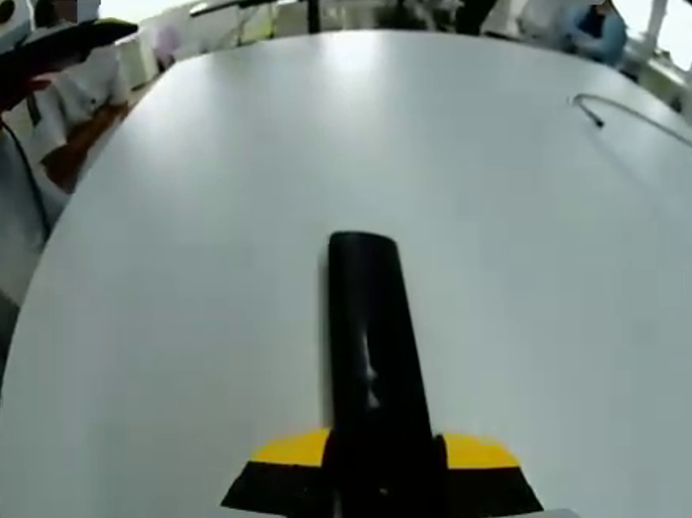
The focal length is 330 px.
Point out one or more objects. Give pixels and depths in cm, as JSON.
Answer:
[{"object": "white table", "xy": [584, 292], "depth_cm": 15.5}]

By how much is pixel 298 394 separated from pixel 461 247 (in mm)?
117

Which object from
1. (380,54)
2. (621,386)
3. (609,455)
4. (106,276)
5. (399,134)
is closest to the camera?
(609,455)

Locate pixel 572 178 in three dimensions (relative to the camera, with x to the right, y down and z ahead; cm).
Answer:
(18.7, -7.0, 22.7)

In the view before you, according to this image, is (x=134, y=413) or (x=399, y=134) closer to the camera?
(x=134, y=413)

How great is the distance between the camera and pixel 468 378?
0.131 meters

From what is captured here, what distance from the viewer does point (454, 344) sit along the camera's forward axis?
0.142m

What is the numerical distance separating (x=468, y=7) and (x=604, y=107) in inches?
76.67

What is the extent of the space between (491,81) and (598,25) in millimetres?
2031

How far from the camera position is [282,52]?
482mm

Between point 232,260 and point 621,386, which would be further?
point 232,260

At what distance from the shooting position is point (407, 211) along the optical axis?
200mm

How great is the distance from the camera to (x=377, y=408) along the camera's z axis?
10.4 cm

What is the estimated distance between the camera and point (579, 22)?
135.0 cm

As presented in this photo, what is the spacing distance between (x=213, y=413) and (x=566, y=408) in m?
0.157

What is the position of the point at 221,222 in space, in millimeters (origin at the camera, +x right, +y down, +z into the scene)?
(-80, -23, 202)

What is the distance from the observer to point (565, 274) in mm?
164

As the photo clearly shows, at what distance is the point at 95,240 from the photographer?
0.664ft
